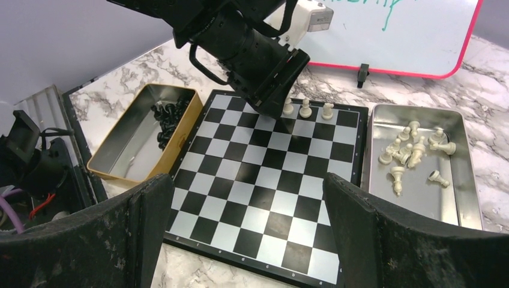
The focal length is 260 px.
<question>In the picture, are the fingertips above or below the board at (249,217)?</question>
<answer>above</answer>
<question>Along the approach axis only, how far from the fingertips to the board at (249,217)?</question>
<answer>7.0 centimetres</answer>
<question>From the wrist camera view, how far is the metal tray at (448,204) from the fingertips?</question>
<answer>31.7 centimetres</answer>
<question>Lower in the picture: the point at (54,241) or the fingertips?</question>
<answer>the point at (54,241)</answer>
